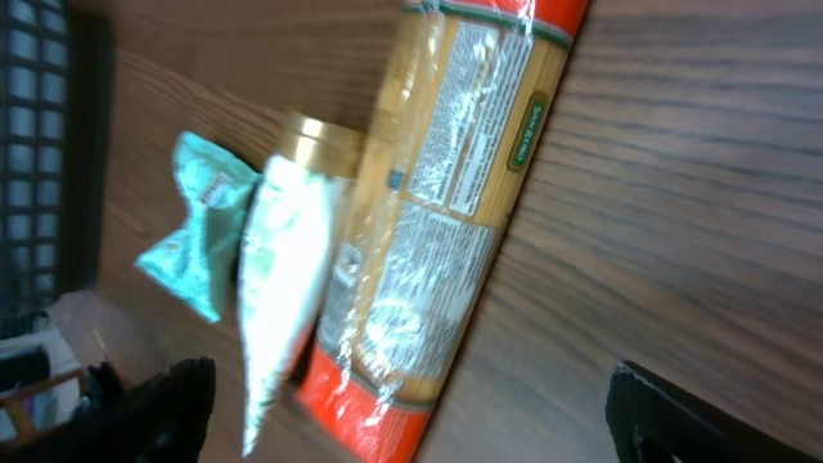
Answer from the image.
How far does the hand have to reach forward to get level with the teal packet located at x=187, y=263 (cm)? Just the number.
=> 20.7
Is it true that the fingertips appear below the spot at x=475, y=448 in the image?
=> no
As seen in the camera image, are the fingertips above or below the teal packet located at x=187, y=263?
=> below
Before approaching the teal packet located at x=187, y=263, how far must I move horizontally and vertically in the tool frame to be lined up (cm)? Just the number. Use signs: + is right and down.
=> (-17.1, 8.5)
